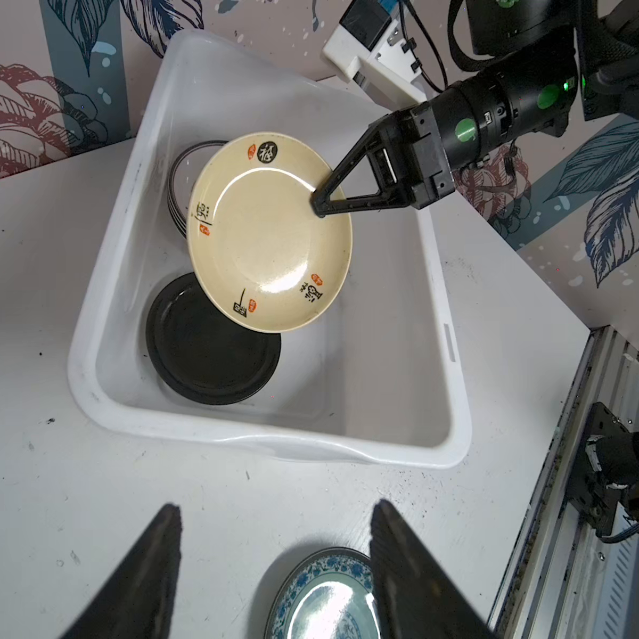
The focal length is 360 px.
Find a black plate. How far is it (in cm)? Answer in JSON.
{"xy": [215, 360], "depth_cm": 39.6}
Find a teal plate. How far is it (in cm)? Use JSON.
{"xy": [322, 606], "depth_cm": 34.2}
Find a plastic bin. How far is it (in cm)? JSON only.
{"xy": [390, 380], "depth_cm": 38.9}
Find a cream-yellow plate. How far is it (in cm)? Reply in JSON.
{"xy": [269, 254], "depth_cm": 31.6}
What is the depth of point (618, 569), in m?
0.48
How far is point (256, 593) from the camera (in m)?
0.33
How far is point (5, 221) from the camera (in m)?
0.39
